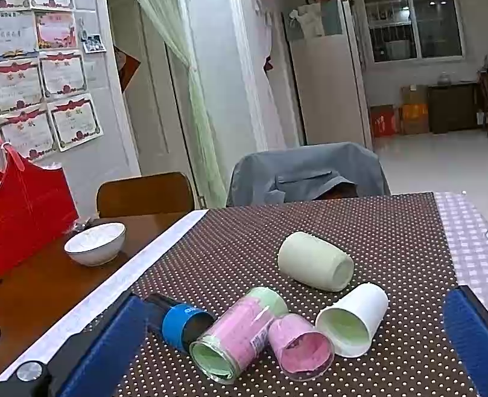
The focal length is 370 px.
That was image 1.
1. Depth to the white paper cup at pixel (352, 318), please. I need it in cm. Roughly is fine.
Relative to the camera, the white paper cup at pixel (352, 318) sits at a depth of 41 centimeters.
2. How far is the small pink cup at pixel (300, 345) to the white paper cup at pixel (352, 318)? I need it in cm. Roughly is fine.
The Euclidean distance from the small pink cup at pixel (300, 345) to the white paper cup at pixel (352, 318) measures 7 centimeters.
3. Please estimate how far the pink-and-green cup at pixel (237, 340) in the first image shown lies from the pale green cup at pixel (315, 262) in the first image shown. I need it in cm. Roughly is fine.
The real-world distance between the pink-and-green cup at pixel (237, 340) in the first image shown and the pale green cup at pixel (315, 262) in the first image shown is approximately 19 centimeters.
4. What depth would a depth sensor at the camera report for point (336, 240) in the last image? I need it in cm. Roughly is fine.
As far as I can tell, point (336, 240) in the last image is 72 centimeters from the camera.
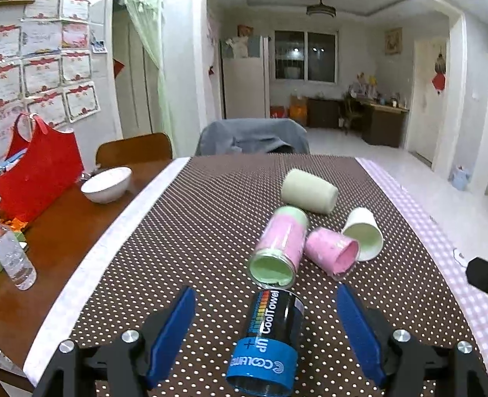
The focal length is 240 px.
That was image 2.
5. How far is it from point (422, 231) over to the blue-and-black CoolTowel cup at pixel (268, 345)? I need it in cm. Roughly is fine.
A string stretched from point (422, 231) to the blue-and-black CoolTowel cup at pixel (268, 345) would measure 43 centimeters.
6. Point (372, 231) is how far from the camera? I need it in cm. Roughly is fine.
As far as I can tell, point (372, 231) is 34 centimeters from the camera.
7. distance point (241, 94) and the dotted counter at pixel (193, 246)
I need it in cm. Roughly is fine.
distance from point (241, 94) to the dotted counter at pixel (193, 246) is roughly 371 centimeters
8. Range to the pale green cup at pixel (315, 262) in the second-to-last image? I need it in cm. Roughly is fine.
The distance between the camera and the pale green cup at pixel (315, 262) in the second-to-last image comes out to 55 centimeters.
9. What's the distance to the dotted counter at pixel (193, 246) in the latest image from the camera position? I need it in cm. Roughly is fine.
Looking through the camera, the dotted counter at pixel (193, 246) in the latest image is about 42 centimeters away.
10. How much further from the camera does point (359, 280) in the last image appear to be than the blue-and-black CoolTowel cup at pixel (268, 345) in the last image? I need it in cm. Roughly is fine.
The depth gap between the blue-and-black CoolTowel cup at pixel (268, 345) in the last image and the farther point (359, 280) in the last image is 13 centimeters.
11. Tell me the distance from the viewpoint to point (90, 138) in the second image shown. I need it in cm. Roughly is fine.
Looking through the camera, point (90, 138) in the second image shown is about 118 centimeters away.
